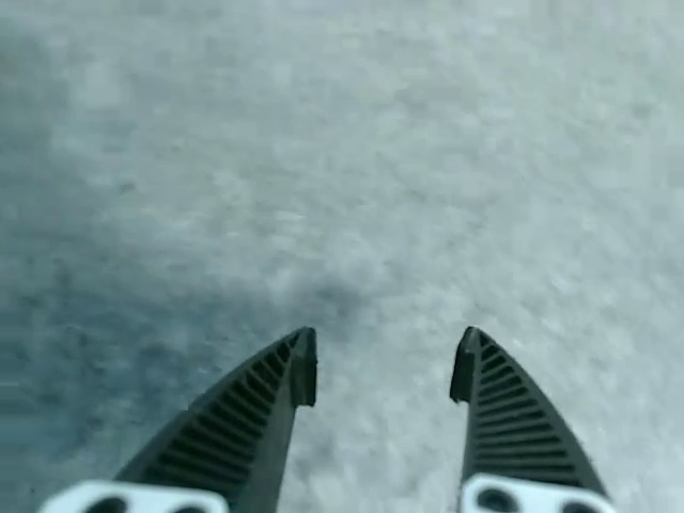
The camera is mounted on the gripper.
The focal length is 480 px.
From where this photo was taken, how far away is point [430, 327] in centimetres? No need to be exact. 16 cm
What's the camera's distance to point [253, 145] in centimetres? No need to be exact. 17 cm
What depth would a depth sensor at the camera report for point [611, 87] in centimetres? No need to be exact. 21 cm
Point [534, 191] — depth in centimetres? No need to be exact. 18 cm
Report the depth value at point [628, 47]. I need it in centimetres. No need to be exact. 21 cm
